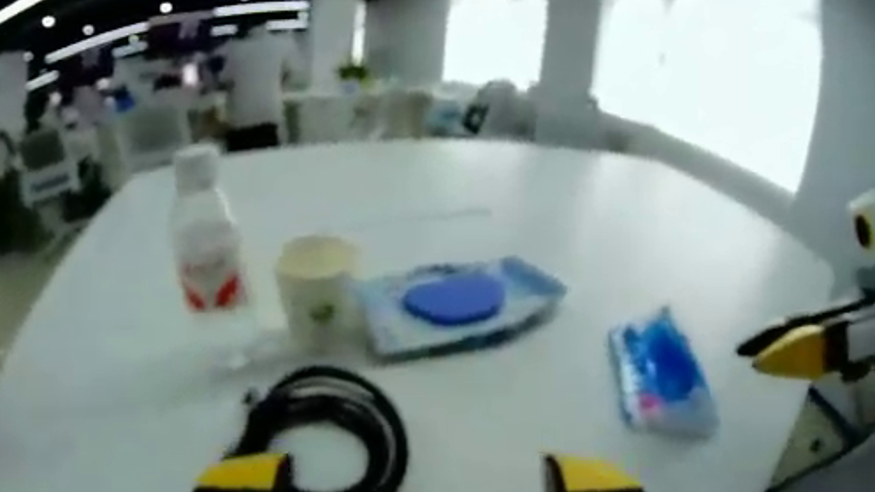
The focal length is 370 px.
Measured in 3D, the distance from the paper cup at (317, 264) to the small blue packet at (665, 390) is 305 mm.
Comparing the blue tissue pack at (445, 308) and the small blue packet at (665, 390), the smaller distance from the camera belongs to the small blue packet.
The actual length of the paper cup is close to 95 mm.
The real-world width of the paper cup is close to 56 mm.
